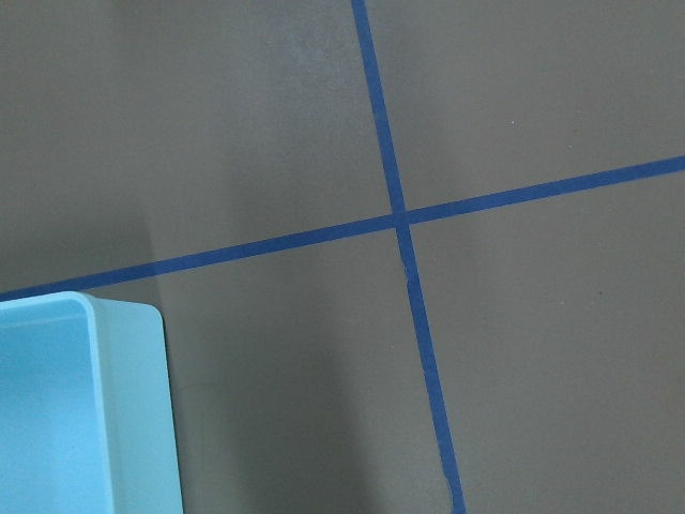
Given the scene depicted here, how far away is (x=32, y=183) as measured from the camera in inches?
15.37

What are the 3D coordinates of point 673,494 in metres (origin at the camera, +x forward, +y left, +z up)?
(0.343, -0.232, -0.167)

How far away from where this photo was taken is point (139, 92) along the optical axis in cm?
39.0

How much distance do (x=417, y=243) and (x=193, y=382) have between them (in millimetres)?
198

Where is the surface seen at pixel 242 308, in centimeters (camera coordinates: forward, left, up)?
(37.2, 7.6, -4.1)

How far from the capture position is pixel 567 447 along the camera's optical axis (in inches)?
13.77

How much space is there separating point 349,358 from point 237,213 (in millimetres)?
138

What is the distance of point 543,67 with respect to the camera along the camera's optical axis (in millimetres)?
371

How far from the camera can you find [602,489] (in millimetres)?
346

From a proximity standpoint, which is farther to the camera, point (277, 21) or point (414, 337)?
point (277, 21)

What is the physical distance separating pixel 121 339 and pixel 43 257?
139 mm

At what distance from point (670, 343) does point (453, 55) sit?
263 millimetres

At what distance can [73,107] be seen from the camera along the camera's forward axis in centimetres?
39.3

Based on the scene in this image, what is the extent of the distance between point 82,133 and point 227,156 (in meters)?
0.12

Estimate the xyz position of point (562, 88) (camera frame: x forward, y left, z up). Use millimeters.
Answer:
(368, -164, 125)

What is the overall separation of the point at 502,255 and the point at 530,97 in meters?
0.12

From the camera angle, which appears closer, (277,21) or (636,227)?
(636,227)

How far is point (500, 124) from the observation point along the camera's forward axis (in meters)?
0.37

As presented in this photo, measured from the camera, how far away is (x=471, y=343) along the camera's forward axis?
0.36 meters

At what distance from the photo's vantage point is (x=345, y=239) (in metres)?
0.37
